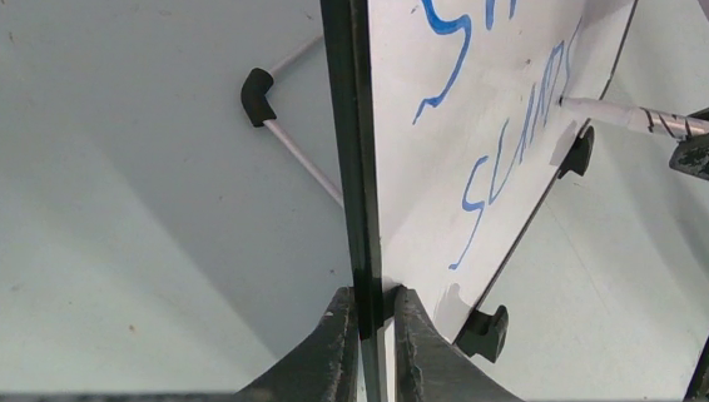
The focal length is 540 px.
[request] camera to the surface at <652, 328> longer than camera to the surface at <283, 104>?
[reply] yes
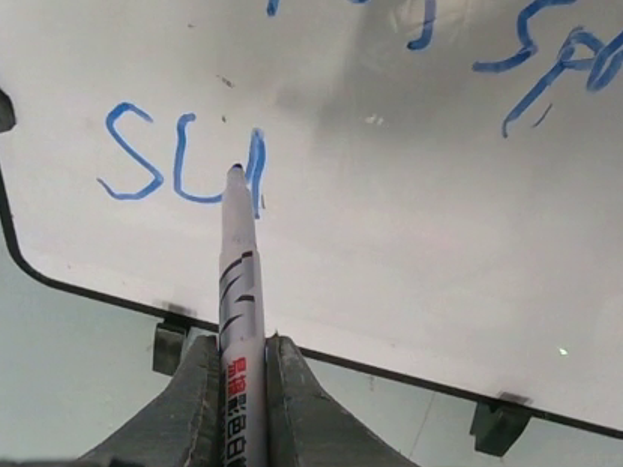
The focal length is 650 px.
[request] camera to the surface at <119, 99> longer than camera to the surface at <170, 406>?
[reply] yes
